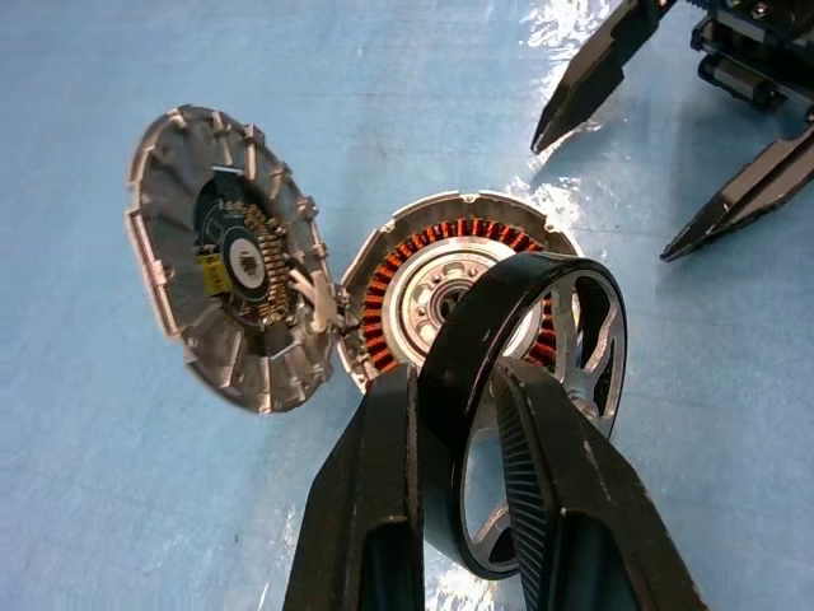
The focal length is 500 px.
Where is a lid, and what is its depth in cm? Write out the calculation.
Location: (230, 248)
Endpoints: (186, 106), (284, 410)
Size in the image = sqrt((284 - 186)^2 + (410 - 106)^2) = 319 px
Physical size: about 9.1 cm
Distance from the camera = focal length * physical size / size in the image = 500 * 9.1 / 319 = 14.3 cm
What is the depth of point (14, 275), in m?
0.290
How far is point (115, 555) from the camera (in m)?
0.214
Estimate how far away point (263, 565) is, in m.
0.200
